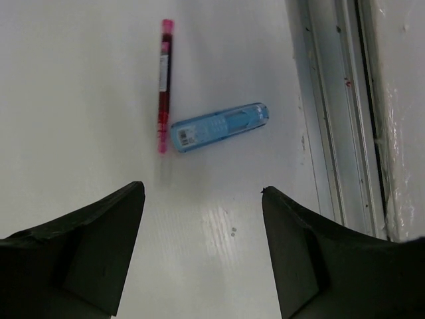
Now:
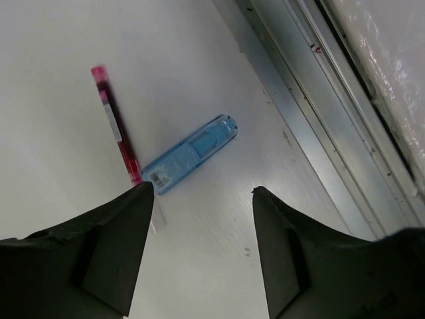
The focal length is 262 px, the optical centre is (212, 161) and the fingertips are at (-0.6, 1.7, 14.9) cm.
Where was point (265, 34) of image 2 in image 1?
[312, 54]
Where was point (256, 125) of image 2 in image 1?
[283, 122]
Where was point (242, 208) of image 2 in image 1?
[245, 191]
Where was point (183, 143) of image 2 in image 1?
[219, 114]
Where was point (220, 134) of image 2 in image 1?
[253, 118]
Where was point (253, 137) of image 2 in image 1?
[277, 131]
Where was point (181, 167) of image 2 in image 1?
[209, 134]
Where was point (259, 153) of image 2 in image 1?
[278, 147]
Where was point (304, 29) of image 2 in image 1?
[343, 63]
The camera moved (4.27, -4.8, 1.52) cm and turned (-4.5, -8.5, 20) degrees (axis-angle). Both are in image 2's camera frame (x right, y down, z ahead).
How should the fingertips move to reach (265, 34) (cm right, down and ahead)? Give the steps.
Same point in image 1: (312, 54)
Lens distortion: small
Without the rotation = (312, 54) rotated by (4.5, 8.5, -20) degrees = (312, -16)
Disparity in y = -16 - 34 = -50 px
Pixels from centre = -16 - 161 = -177 px
Depth = (focal length × move down - pixels from centre × move ahead) / disparity = (262 × (-4.8) - (-177) × 1.52) / (-50) = (-1257.6 - (-269.04)) / (-50) = -988.56 / (-50) = 19.8 cm
Right of the camera = (x - centre x) × depth / focal length = (265 - 212) × 19.8 / 262 = 4.0 cm
Down from the camera = (y - centre y) × depth / focal length = (34 - 161) × 19.8 / 262 = -9.6 cm
From the fingertips = (right, down, depth) - fingertips = (4.0, -9.6, 19.8) - (-0.6, 1.7, 14.9) = (4.6, -11.3, 4.9) cm
Between the fingers? no
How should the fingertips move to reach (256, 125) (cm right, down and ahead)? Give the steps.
Same point in image 1: (283, 122)
Lens distortion: small
Without the rotation = (283, 122) rotated by (4.5, 8.5, -20) degrees = (305, 68)
Disparity in y = 68 - 125 = -57 px
Pixels from centre = 68 - 161 = -93 px
Depth = (focal length × move down - pixels from centre × move ahead) / disparity = (262 × (-4.8) - (-93) × 1.52) / (-57) = (-1257.6 - (-141.36)) / (-57) = -1116.24 / (-57) = 19.6 cm
Right of the camera = (x - centre x) × depth / focal length = (256 - 212) × 19.6 / 262 = 3.3 cm
Down from the camera = (y - centre y) × depth / focal length = (125 - 161) × 19.6 / 262 = -2.7 cm
From the fingertips = (right, down, depth) - fingertips = (3.3, -2.7, 19.6) - (-0.6, 1.7, 14.9) = (3.9, -4.4, 4.7) cm
Between the fingers? no
